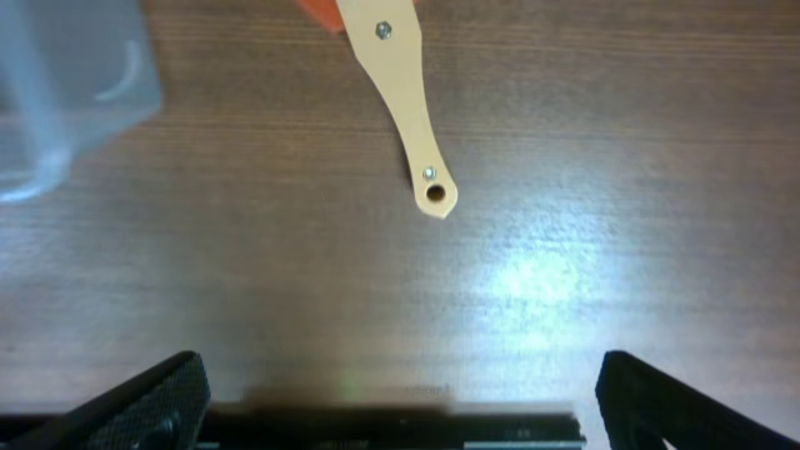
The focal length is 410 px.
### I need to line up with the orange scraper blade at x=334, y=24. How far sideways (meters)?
left by 0.032 meters

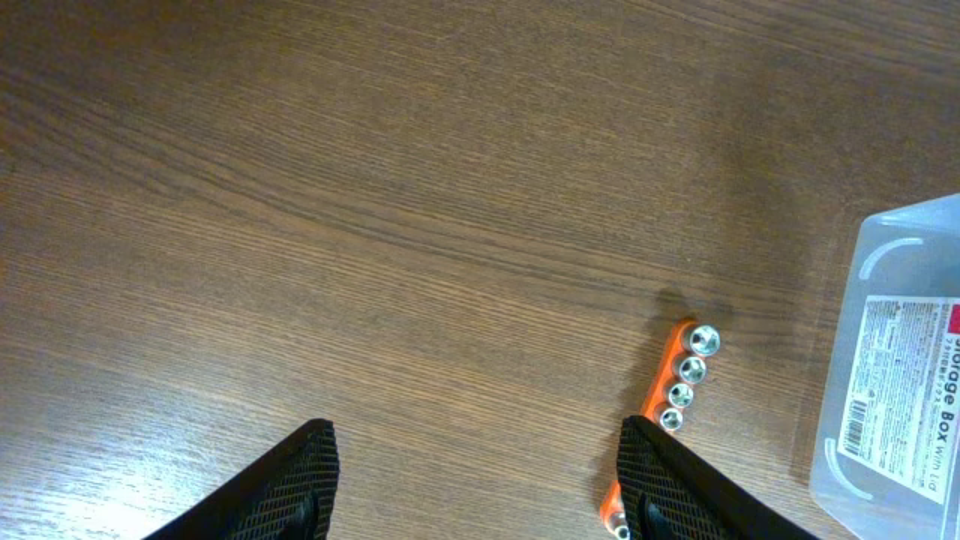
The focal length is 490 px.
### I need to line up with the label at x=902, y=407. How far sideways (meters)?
right by 0.172 meters

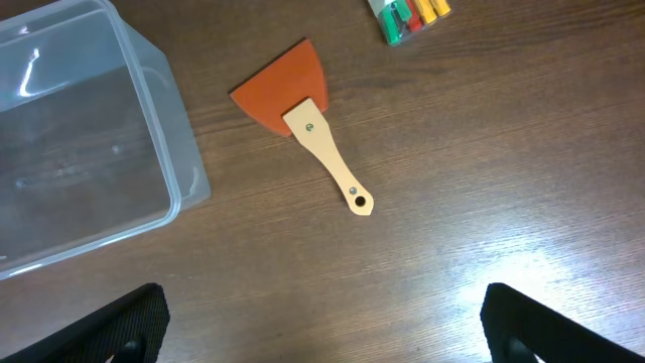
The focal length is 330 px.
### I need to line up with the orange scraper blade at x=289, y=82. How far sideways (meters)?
left by 0.032 meters

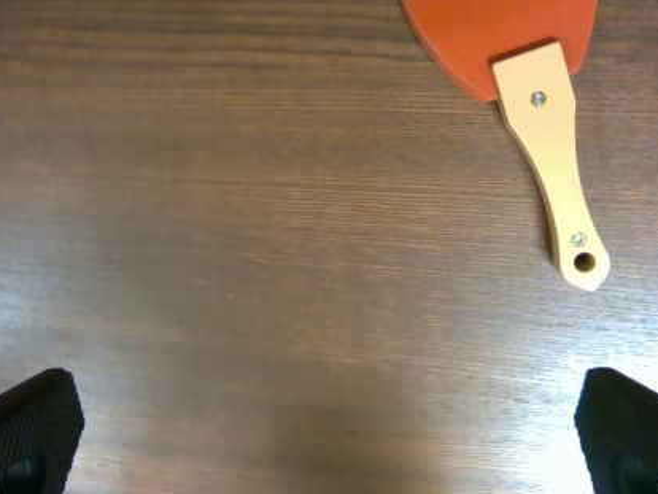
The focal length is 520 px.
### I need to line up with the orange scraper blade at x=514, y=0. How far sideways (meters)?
right by 0.097 meters

